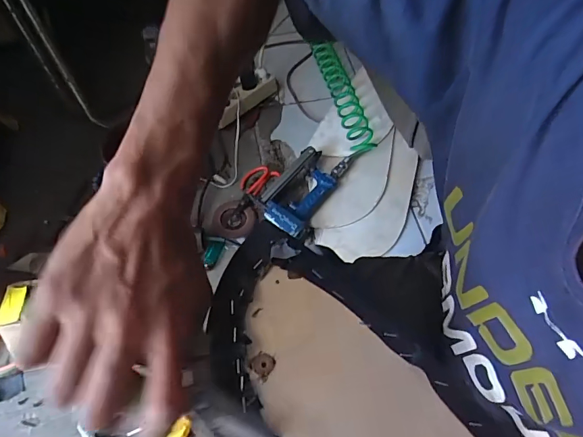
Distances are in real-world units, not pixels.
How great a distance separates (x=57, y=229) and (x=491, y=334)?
82.8 cm

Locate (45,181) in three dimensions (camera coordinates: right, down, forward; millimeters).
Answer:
(-706, -107, 1117)

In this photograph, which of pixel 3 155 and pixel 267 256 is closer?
pixel 267 256

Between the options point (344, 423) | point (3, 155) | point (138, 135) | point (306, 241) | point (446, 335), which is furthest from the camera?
point (3, 155)

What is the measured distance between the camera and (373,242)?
796mm

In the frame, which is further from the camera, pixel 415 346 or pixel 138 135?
pixel 415 346

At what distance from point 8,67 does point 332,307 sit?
4.520 ft

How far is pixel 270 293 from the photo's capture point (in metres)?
0.292

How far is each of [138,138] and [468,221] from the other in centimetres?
25.3

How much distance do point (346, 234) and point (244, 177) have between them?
273 mm

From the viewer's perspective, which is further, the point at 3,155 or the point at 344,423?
the point at 3,155

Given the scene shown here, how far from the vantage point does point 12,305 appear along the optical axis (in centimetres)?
69.8

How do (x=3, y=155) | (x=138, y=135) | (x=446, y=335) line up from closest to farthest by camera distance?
1. (x=138, y=135)
2. (x=446, y=335)
3. (x=3, y=155)

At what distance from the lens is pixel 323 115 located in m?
1.017

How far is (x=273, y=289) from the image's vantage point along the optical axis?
0.295 m

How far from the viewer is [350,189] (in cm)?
85.5

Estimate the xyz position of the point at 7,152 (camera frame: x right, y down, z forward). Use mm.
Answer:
(-757, -174, 1035)

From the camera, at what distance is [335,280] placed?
316mm

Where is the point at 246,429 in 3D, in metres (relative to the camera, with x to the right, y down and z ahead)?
(-0.027, 0.126, 0.232)

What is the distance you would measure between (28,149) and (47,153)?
0.150 ft

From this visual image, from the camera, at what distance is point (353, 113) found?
2.986ft

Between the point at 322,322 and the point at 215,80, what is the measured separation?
193 mm

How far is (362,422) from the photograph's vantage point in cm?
27.6
